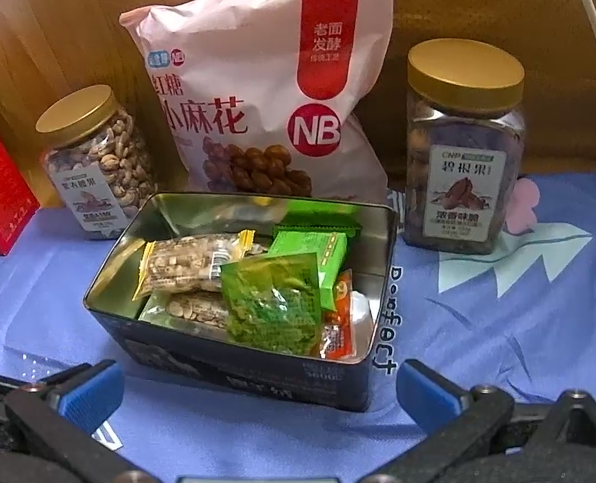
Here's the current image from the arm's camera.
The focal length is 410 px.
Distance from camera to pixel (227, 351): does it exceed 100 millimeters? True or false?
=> true
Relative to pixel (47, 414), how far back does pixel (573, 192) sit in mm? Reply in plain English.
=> Estimated 296 millimeters.
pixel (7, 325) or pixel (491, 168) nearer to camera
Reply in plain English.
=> Pixel (491, 168), it seems.
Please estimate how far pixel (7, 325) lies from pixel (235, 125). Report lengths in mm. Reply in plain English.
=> Best guess: 322 millimeters.
